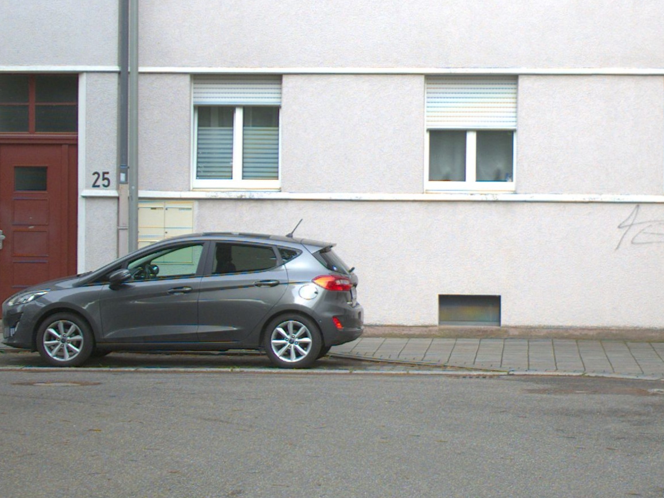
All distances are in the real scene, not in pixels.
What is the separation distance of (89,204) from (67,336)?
13.3ft

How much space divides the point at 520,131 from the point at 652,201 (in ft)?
6.26

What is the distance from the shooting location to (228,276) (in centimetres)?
2132

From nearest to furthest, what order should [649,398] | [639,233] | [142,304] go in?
[649,398] → [142,304] → [639,233]

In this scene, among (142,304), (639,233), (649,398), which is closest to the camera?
(649,398)

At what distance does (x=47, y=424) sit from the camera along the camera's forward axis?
48.3ft

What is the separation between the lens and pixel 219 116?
25993 mm

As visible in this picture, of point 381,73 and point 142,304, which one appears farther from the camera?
point 381,73

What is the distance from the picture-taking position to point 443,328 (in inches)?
988

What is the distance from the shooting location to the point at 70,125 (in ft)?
84.5

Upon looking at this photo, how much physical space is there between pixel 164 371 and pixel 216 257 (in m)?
1.50

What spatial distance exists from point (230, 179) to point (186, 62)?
1609 mm

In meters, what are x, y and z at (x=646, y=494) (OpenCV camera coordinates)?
(1.81, 1.40, 11.32)

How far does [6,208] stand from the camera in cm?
2582

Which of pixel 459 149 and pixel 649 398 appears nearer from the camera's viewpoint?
pixel 649 398

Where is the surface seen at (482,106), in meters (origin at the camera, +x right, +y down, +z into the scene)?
(1.92, -1.81, 25.19)

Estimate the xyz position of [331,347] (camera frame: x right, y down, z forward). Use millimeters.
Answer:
(-3, 1051, 21229)

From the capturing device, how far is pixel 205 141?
25468 mm

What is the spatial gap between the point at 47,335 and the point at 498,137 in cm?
695

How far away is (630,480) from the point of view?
11870mm

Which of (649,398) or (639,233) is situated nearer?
(649,398)

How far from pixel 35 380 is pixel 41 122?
9.63 meters

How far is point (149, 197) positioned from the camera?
78.8 ft
